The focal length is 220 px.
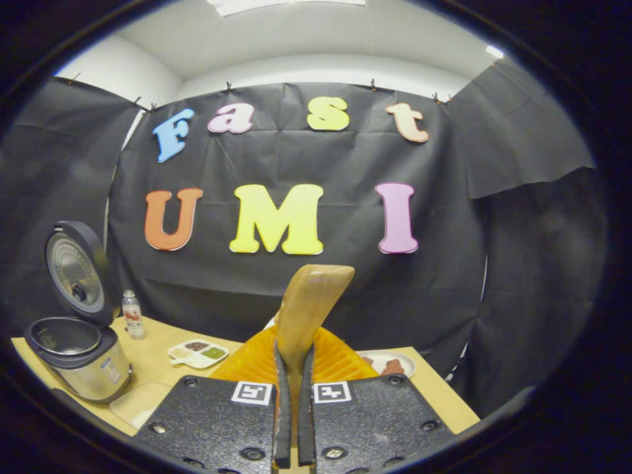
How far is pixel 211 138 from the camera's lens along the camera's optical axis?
2.534ft

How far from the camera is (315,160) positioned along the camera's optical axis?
798 mm

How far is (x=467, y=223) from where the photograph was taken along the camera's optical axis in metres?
0.739

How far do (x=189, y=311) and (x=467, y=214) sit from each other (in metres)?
1.264

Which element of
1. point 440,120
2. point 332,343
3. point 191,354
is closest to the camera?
point 332,343

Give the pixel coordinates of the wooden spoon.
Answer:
(308, 309)

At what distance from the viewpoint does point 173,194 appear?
73.4cm

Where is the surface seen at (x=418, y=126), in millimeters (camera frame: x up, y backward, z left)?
(598, -791, -513)

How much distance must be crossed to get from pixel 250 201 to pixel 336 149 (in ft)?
1.406

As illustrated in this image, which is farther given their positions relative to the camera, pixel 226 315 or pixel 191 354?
pixel 226 315

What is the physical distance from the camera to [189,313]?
69.0 centimetres

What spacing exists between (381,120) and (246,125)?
0.617 metres

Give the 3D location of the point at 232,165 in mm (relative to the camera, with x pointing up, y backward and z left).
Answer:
(339, -776, 338)

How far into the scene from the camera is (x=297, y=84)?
32.02 inches

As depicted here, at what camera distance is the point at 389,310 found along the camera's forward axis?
73.9cm

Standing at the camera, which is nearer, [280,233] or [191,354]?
[191,354]

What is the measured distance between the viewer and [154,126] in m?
0.743

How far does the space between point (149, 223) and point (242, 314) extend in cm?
60.2
